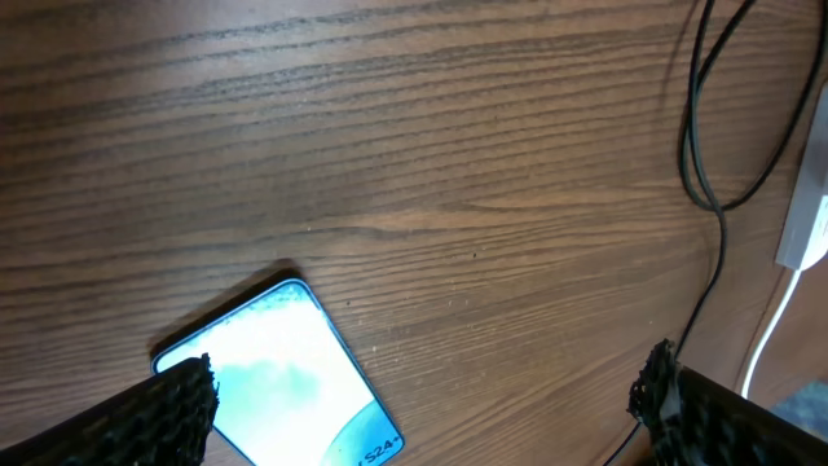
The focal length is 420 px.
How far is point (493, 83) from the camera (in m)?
0.214
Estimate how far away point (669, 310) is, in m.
0.395
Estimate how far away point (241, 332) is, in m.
0.194
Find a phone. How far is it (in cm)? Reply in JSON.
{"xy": [303, 413], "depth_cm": 22.7}
